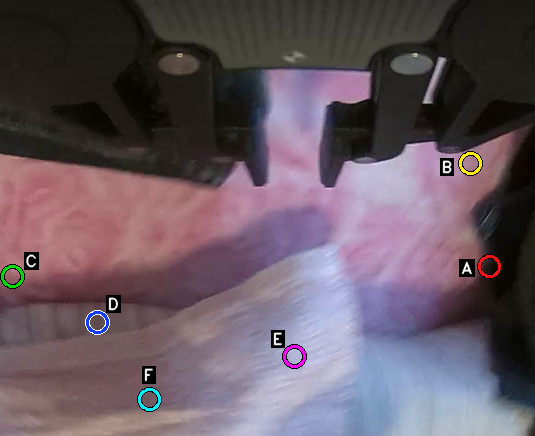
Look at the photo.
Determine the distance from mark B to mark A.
12.2 cm
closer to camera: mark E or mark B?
mark E
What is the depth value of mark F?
16.2 cm
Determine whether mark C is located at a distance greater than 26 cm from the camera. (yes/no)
no
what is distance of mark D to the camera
20.7 cm
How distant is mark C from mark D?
6.0 cm
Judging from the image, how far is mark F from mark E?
7.1 cm
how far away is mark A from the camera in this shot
30.7 cm
